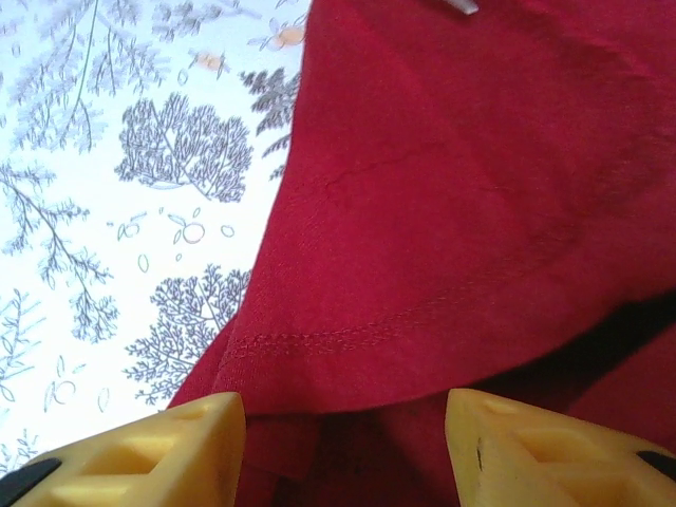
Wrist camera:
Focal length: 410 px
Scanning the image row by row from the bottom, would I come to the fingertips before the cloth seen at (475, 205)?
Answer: yes
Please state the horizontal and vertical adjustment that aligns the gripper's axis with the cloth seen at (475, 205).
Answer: right by 4.3 centimetres, up by 2.9 centimetres
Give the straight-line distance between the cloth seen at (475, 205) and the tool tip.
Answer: ~7.9 centimetres
